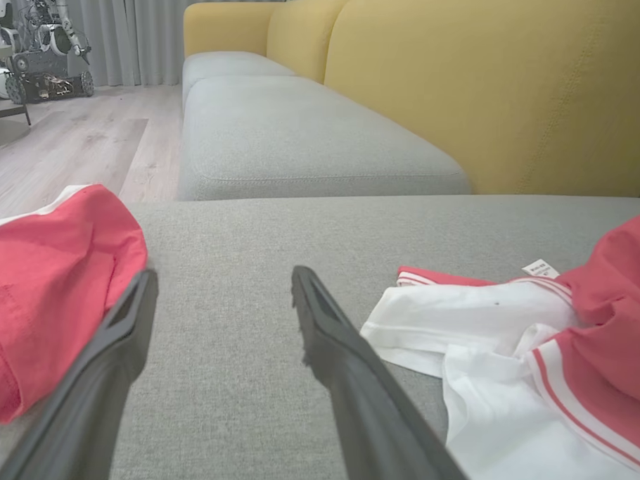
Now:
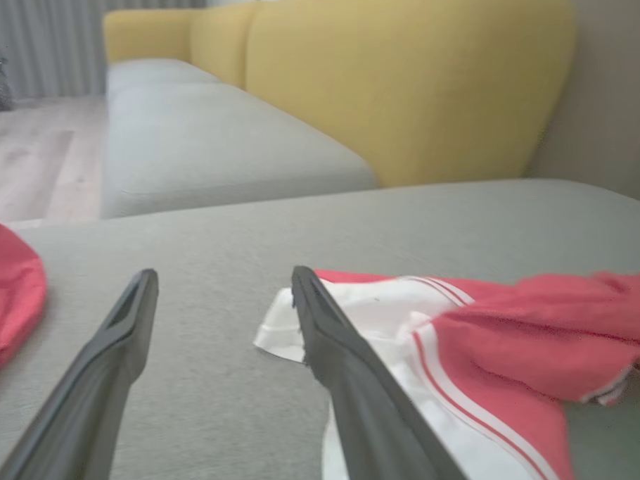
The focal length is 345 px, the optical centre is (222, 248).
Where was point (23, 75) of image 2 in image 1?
[104, 64]
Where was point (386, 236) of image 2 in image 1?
[495, 243]
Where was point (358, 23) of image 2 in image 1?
[463, 17]
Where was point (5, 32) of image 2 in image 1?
[91, 22]
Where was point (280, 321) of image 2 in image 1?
[386, 319]
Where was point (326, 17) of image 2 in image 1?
[425, 10]
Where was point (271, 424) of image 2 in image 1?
hidden
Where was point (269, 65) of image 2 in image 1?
[353, 60]
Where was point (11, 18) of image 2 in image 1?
[98, 9]
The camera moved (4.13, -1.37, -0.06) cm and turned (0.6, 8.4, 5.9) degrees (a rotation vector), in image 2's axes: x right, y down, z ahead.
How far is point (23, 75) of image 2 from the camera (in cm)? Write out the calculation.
Same point in image 1: (104, 64)
Lens distortion: small
With the camera's turn undone = (104, 64) rotated by (-0.6, -8.4, -5.9) degrees = (25, 73)
Parallax in x = 25 − 23 = 2 px, too small to triangulate
Depth ≈ 313.3 cm
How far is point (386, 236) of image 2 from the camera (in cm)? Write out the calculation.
Same point in image 1: (495, 243)
Lens distortion: too large to triangulate
Depth ≈ 38.0 cm
